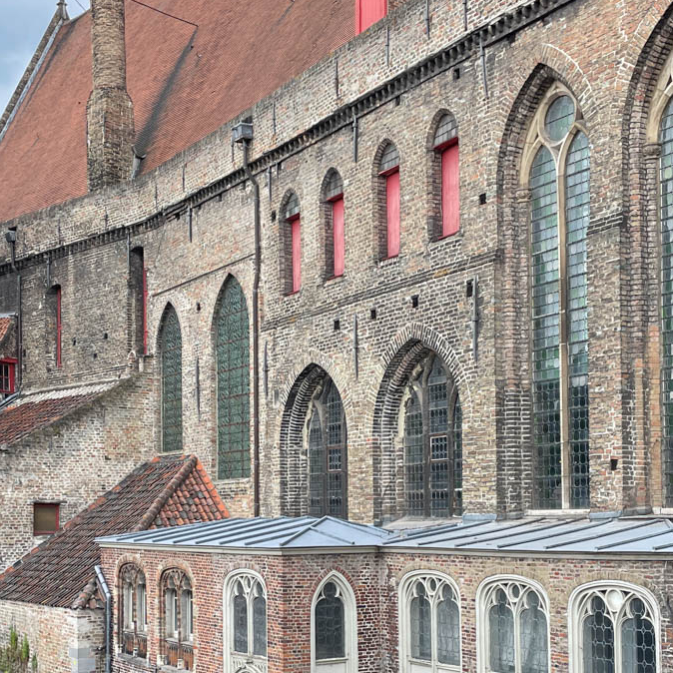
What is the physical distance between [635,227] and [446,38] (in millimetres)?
4345

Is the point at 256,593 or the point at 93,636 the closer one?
the point at 256,593

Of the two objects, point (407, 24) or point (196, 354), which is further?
point (196, 354)

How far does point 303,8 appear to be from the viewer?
2172 cm

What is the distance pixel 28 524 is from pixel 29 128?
47.5 ft

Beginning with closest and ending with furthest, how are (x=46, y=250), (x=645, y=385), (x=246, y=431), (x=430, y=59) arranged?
1. (x=645, y=385)
2. (x=430, y=59)
3. (x=246, y=431)
4. (x=46, y=250)

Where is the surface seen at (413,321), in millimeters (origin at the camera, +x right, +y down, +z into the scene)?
(1085, -207, 15252)

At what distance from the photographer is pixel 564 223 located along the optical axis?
13.4 m

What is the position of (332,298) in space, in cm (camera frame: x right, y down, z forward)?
(-8, -60, 1720)

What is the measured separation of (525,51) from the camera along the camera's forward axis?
1371 cm

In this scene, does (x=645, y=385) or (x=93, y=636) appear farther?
(x=93, y=636)

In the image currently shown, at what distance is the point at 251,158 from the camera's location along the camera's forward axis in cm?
1924

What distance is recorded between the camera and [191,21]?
87.7 ft

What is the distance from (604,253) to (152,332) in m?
12.6

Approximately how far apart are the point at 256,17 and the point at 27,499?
11295 millimetres

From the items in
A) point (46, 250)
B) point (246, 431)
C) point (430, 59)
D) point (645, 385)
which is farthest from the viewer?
point (46, 250)

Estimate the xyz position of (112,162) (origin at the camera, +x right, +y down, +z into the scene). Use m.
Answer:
(-5.05, -3.90, 24.43)

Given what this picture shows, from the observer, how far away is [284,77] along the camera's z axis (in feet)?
67.7

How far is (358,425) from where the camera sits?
53.2 ft

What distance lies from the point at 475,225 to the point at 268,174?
5.74m

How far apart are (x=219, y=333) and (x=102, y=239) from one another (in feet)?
15.3

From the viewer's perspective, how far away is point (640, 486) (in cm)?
1176

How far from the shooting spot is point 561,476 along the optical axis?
13008mm
